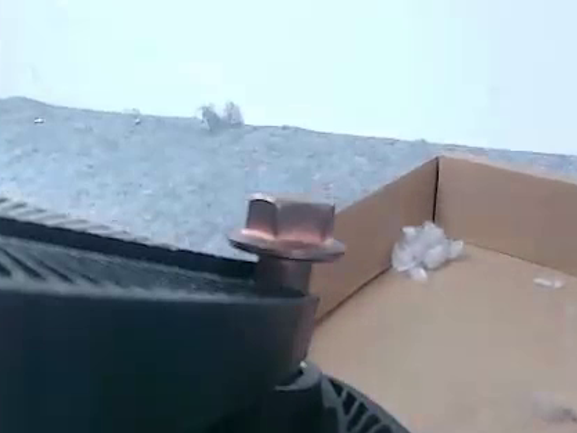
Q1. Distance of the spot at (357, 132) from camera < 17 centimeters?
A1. Nope.

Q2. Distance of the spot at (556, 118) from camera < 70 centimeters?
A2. Yep.

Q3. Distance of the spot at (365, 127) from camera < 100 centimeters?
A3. Yep.

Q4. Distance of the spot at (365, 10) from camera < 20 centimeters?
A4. Nope.

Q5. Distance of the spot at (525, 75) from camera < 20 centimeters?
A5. Nope.

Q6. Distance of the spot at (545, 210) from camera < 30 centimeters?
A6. Yep.

